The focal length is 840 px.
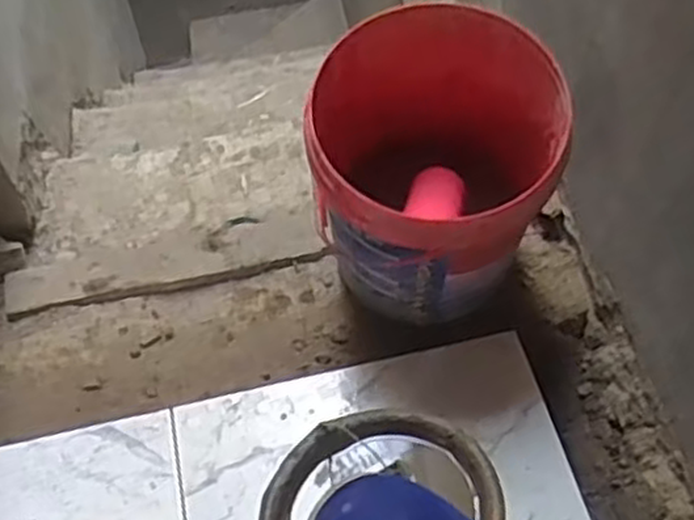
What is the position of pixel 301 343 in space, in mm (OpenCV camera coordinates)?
(-69, 127, 1261)

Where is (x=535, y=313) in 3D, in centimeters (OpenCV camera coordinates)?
(27.5, 7.9, 122.3)

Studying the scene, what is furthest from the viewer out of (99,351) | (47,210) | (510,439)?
(47,210)

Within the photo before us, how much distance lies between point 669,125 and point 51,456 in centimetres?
87.5

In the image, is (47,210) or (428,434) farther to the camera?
(47,210)

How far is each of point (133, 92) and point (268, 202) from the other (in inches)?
35.45

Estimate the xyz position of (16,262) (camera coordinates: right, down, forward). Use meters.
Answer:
(-0.526, 0.005, 1.337)

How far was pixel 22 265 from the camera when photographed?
1342mm

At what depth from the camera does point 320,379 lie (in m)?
1.174

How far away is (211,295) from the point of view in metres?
1.310

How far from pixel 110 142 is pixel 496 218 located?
1012 millimetres

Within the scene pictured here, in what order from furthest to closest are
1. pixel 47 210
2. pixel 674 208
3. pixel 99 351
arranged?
1. pixel 47 210
2. pixel 99 351
3. pixel 674 208

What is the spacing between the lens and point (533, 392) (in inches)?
44.73

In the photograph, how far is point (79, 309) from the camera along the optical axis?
4.258 ft

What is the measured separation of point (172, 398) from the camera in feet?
4.007

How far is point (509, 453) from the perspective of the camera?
1094 mm

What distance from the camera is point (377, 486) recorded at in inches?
22.59

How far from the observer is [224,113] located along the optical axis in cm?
176.0

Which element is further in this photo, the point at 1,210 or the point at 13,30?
the point at 13,30

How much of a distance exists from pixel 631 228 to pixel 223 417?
0.588 metres

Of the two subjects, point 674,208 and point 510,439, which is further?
point 510,439

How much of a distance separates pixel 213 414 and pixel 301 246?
1.021 ft

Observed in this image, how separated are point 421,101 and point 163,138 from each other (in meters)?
0.752
